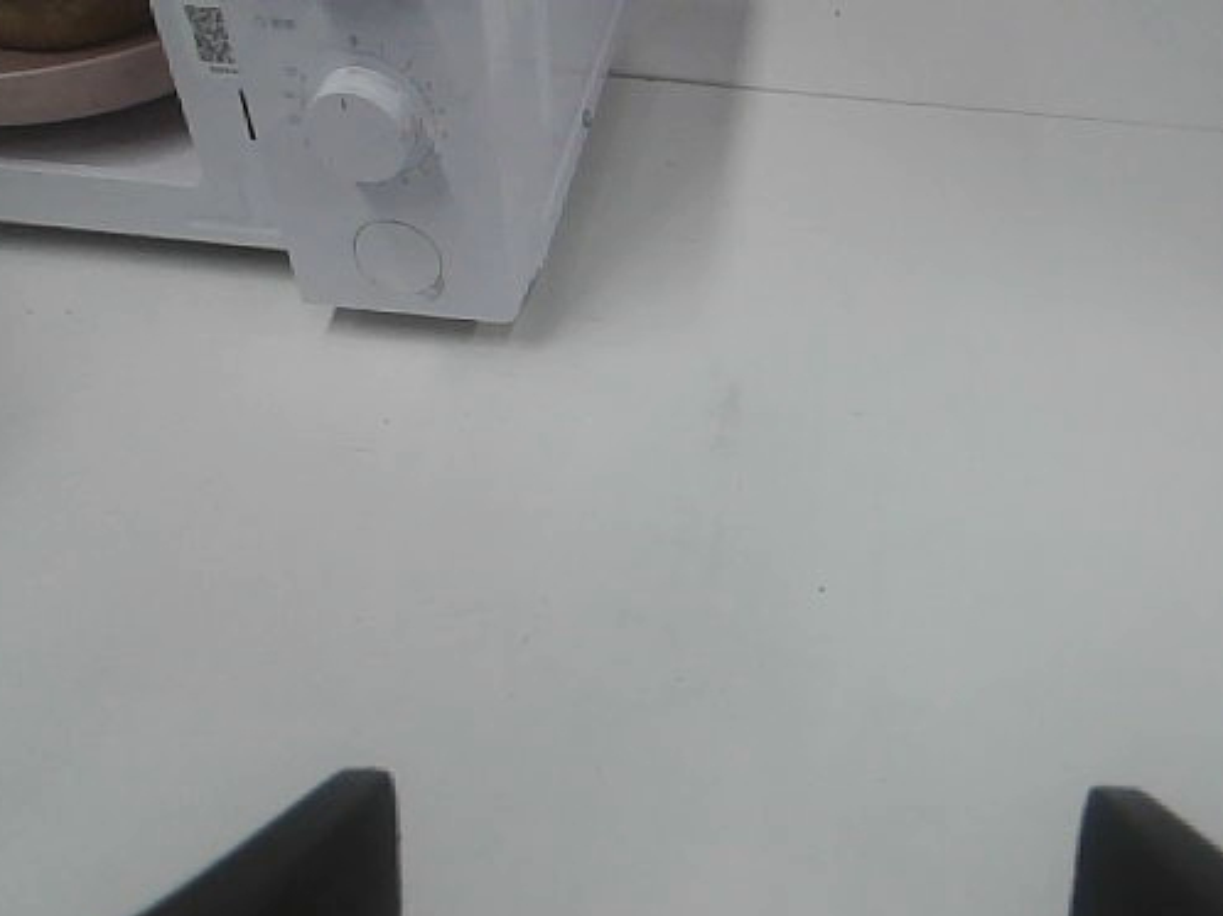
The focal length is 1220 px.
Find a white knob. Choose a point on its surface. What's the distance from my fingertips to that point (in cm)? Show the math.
Where the fingertips would meet: at (753, 863), depth ≈ 12.0 cm
White knob: at (364, 116), depth ≈ 42.7 cm
Forward = object depth − fingertip depth = 42.7 − 12.0 = 30.7 cm
Right of the fingertips ≈ -13.3 cm
Down from the fingertips ≈ -17.9 cm
Straight-line distance = √(forward² + right² + down²) = √(30.7² + (-13.3)² + (-17.9)²) = 37.9 cm
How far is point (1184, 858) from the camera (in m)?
0.103
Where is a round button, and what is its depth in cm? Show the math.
Pixel: (396, 256)
Opposite edges: (357, 257), (440, 257)
Span in pixels = 440 − 357 = 83 px
True span ≈ 3.4 cm
Depth = focal length × true span ÷ span in pixels = 1220 × 3.4 ÷ 83 = 50.0 cm
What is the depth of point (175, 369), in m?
0.503
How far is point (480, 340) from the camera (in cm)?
52.4
